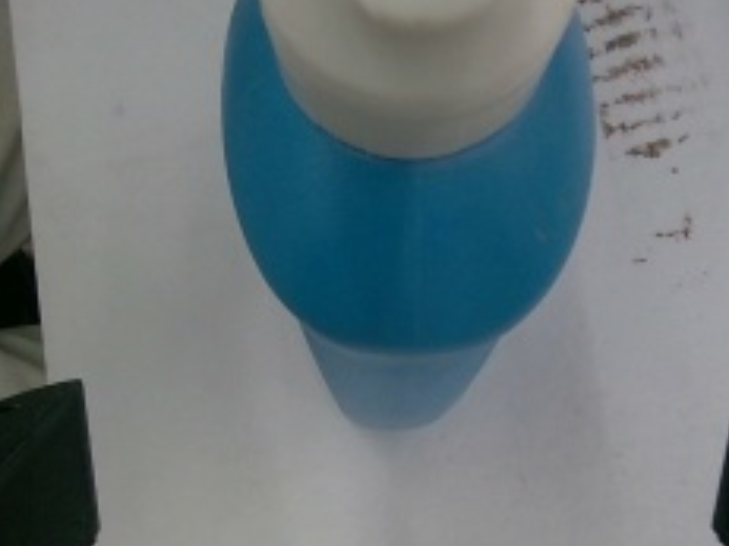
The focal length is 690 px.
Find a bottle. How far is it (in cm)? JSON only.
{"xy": [408, 118], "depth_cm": 6.9}
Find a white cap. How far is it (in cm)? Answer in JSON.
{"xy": [411, 64], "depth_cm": 6.2}
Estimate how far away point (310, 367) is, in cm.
25.5
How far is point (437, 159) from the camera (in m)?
0.080
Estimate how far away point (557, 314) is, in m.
0.253
